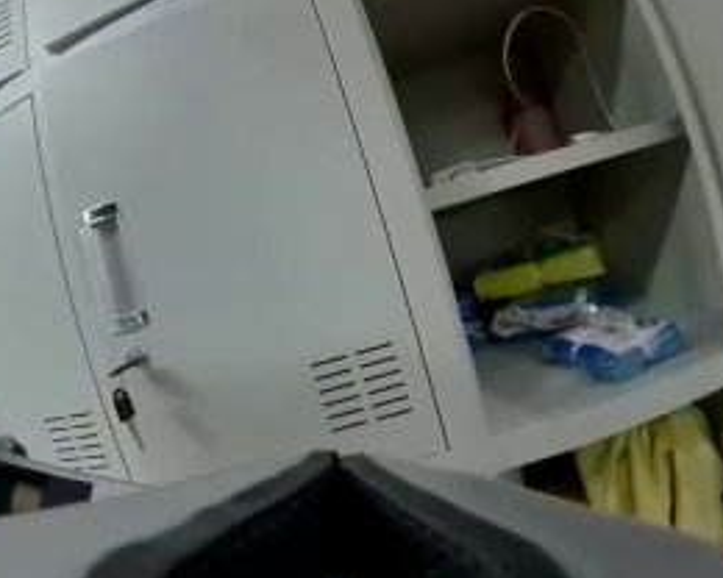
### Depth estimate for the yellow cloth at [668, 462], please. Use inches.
That's 16.5 inches.

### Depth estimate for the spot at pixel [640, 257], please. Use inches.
That's 20.8 inches.

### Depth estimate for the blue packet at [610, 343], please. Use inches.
That's 14.4 inches.

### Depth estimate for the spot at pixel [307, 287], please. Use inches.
That's 12.6 inches.

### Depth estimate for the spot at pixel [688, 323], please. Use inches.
That's 15.7 inches.

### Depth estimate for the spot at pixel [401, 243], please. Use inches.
That's 12.5 inches.

